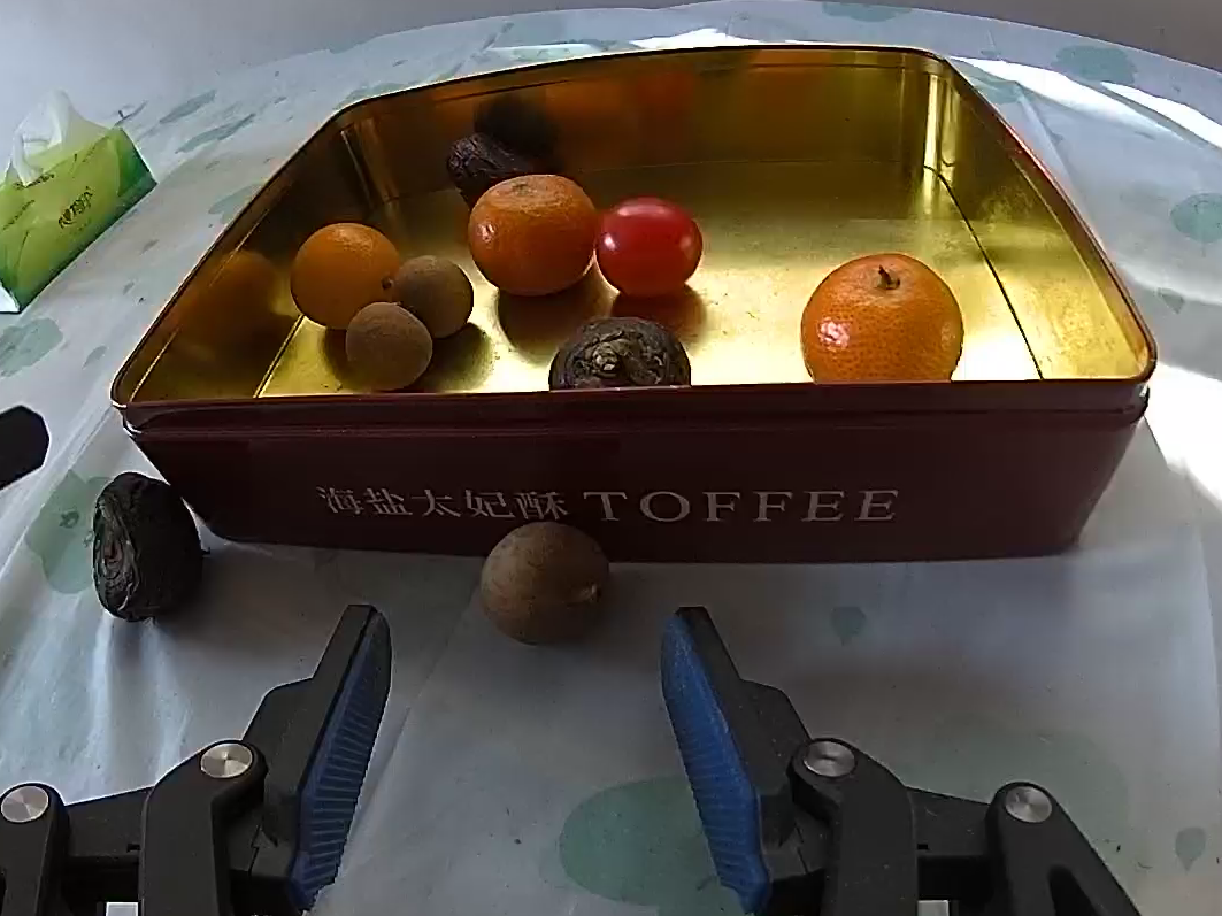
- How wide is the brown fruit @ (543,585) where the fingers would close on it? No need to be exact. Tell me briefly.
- Probably around 2 centimetres.
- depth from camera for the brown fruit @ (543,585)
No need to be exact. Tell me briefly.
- It's 13 centimetres away.
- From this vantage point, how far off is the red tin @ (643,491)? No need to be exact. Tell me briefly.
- The depth is 13 centimetres.
